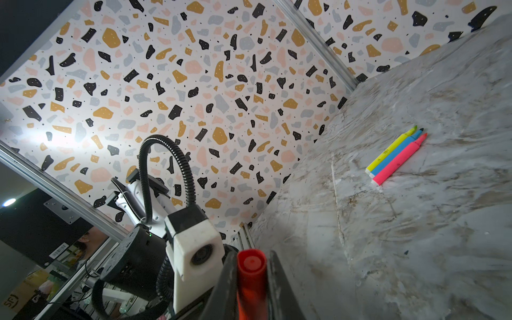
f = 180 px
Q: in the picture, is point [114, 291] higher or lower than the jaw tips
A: In the picture, point [114, 291] appears lower than the jaw tips.
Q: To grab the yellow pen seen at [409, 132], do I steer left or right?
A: To line up with the yellow pen seen at [409, 132], the gripper must shift right.
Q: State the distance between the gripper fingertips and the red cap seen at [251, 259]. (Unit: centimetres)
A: From the end effector fingertips to the red cap seen at [251, 259] it is 0.7 centimetres.
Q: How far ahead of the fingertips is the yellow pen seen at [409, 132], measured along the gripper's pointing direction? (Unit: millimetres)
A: Moving straight along its axis, the tool tip reaches the level of the yellow pen seen at [409, 132] after 271 millimetres.
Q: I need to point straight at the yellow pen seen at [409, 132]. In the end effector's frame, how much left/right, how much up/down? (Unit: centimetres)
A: To line the gripper up with the yellow pen seen at [409, 132] in its own frame, it should move 31.3 centimetres to the right and 2.9 centimetres down.
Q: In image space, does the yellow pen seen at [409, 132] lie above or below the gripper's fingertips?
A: In the picture, the yellow pen seen at [409, 132] is above the gripper's fingertips.
